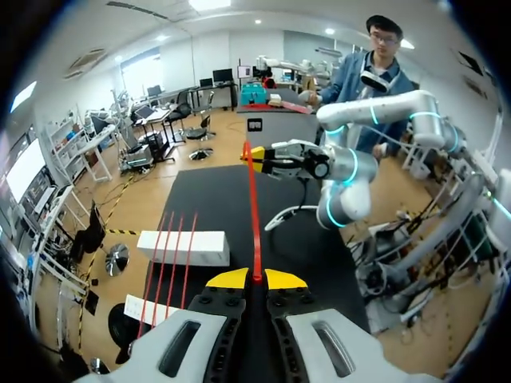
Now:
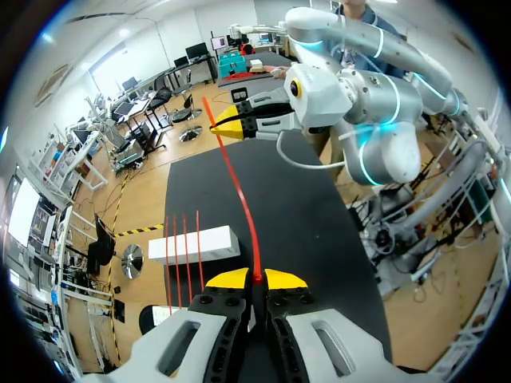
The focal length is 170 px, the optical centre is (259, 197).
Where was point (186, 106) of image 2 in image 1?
[202, 126]
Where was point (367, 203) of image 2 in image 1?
[362, 243]
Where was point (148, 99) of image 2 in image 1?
[168, 109]
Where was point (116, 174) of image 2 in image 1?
[122, 173]
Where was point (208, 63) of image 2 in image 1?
[231, 90]
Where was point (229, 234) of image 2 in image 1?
[223, 241]
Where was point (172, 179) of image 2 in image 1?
[177, 184]
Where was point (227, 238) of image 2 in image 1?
[221, 244]
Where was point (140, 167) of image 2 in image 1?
[145, 173]
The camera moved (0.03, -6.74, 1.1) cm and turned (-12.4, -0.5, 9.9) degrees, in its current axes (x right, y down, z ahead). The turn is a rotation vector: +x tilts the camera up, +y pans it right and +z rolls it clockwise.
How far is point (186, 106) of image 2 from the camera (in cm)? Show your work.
Match in image 1: (202, 126)
Lens distortion: too large to triangulate
Depth ≈ 175.1 cm
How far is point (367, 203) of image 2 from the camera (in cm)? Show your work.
Match in image 1: (362, 243)
Lens distortion: too large to triangulate
Depth ≈ 108.4 cm
